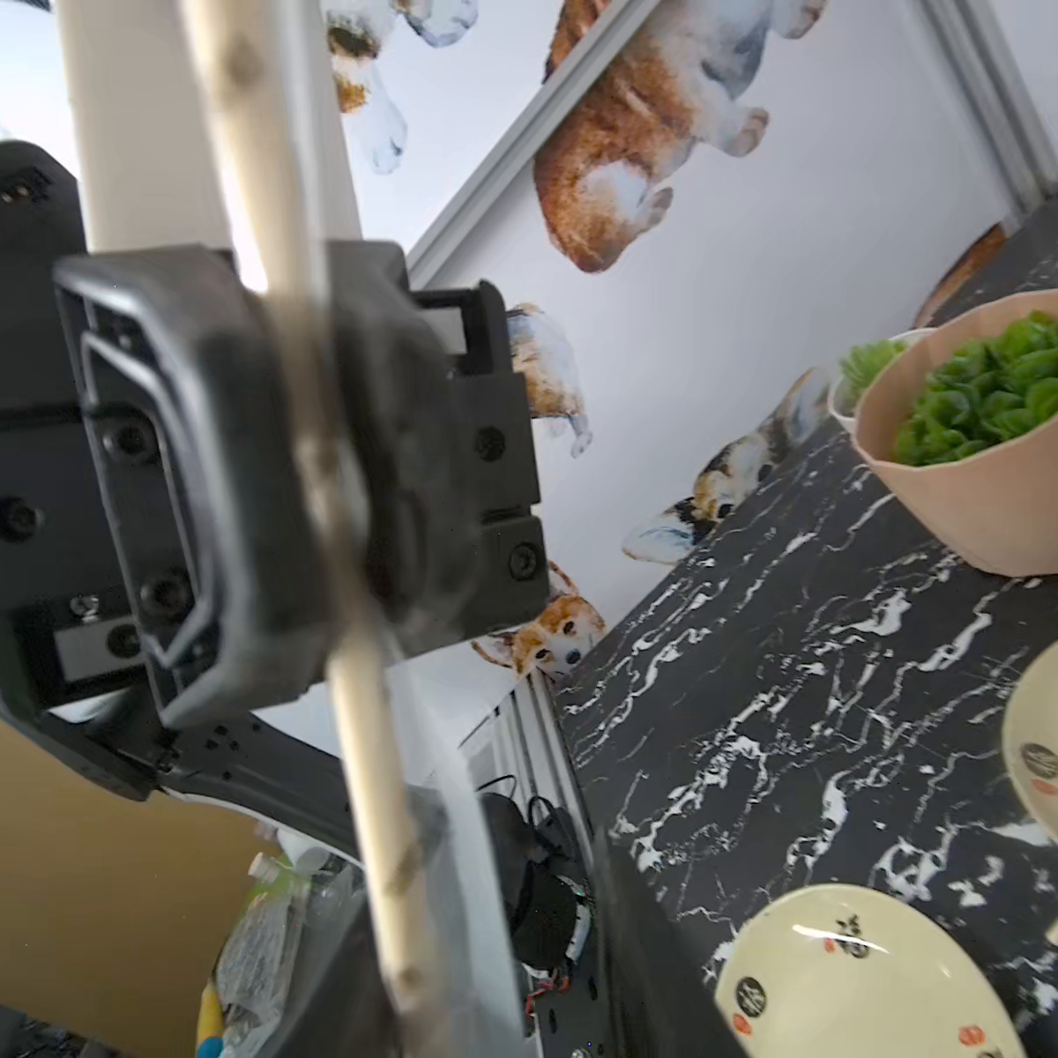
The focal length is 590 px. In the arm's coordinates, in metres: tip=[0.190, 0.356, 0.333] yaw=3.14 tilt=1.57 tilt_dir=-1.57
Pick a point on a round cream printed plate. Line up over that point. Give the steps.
Round cream printed plate: at (849, 975)
Going straight down, the gripper lands: below the picture
Error right in the picture ~ -0.046 m
Error up in the picture ~ 0.126 m
Picture right, in the arm's axes = (cos(yaw), sin(yaw)) = (cos(3.14), sin(3.14)) = (-1.000, 0.002)
Picture up, in the arm's axes = (-sin(yaw), cos(yaw)) = (-0.002, -1.000)
Move = error right * picture right + error up * picture up = -0.046 * (-1.000, 0.002) + 0.126 * (-0.002, -1.000) = (0.046, -0.126) m
Target = tip + move = (0.190, 0.356) + (0.046, -0.126) = (0.236, 0.230) m
Distance to move = sqrt(0.046**2 + (-0.126)**2) = 0.134 m
Already lined up (within 0.02 m)? 0.134 >= 0.02, so no
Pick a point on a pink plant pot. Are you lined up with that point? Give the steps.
Pink plant pot: at (1043, 501)
Going straight down, the gripper lands: below the picture
Error right in the picture ~ 0.179 m
Error up in the picture ~ 0.239 m
Picture right, in the arm's axes = (cos(yaw), sin(yaw)) = (cos(3.14), sin(3.14)) = (-1.000, 0.002)
Picture up, in the arm's axes = (-sin(yaw), cos(yaw)) = (-0.002, -1.000)
Move = error right * picture right + error up * picture up = 0.179 * (-1.000, 0.002) + 0.239 * (-0.002, -1.000) = (-0.179, -0.239) m
Target = tip + move = (0.190, 0.356) + (-0.179, -0.239) = (0.011, 0.117) m
Distance to move = sqrt((-0.179)**2 + (-0.239)**2) = 0.299 m
Lined up (within 0.02 m)? 0.299 >= 0.02, so no
